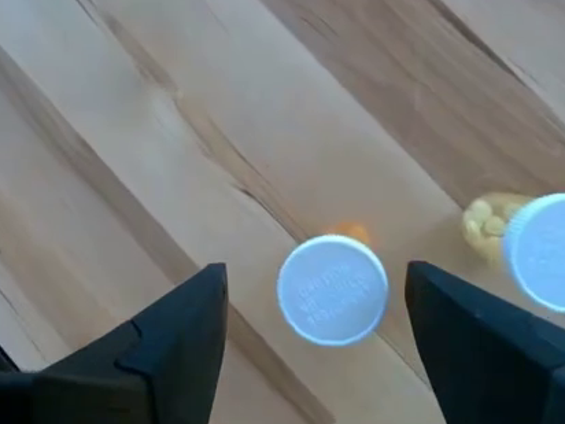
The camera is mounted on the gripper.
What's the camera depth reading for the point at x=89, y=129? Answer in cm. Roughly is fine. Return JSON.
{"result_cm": 18}
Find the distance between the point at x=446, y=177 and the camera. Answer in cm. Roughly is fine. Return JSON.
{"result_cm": 16}
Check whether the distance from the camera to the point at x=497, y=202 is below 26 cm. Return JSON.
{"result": true}
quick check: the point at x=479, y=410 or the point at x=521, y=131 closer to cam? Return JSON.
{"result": "point at x=479, y=410"}
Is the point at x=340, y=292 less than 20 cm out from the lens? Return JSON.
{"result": true}
